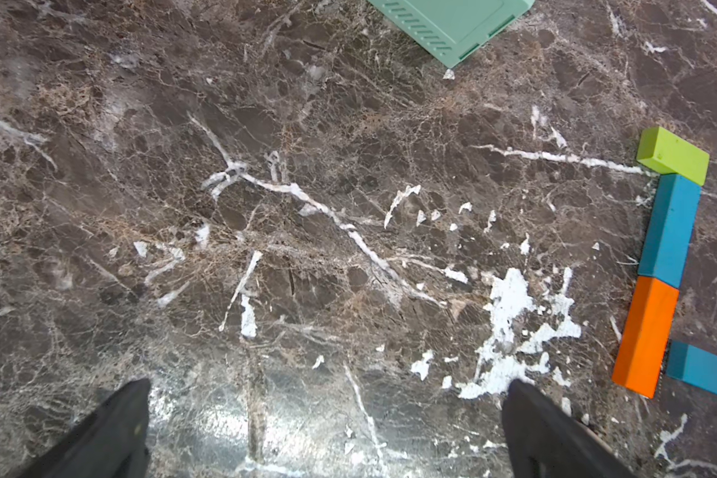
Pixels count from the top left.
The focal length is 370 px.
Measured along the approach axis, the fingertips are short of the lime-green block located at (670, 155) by 24 cm.
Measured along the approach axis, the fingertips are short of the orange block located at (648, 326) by 16 cm.
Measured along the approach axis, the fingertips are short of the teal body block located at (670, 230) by 21 cm.
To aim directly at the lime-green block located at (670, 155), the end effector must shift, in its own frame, down.
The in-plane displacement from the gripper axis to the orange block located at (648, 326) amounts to 27 cm right and 14 cm down.
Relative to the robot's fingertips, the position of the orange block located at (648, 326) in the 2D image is higher.
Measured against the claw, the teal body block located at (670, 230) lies right.
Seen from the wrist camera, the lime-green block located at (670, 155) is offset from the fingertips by 30 cm right.
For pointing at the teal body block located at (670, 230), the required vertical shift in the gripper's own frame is down.
